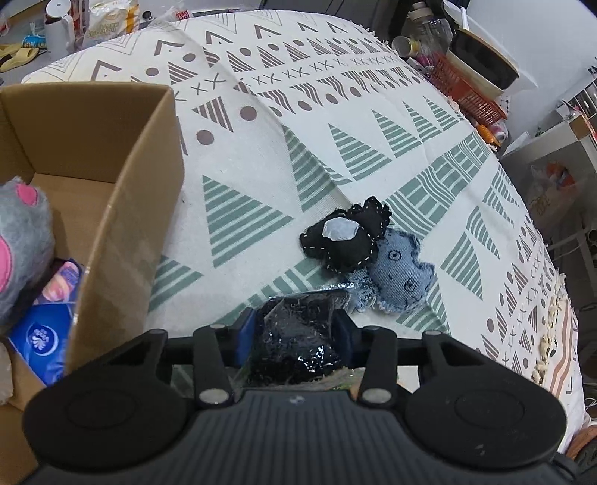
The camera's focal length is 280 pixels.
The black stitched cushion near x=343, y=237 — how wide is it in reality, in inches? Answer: about 2.5 in
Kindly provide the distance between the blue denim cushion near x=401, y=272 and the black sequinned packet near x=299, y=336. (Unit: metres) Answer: about 0.092 m
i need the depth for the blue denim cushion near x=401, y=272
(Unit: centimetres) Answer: about 18.6 cm
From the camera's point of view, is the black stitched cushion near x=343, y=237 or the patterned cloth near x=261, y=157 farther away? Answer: the patterned cloth
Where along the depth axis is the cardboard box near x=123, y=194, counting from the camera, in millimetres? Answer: about 87 mm
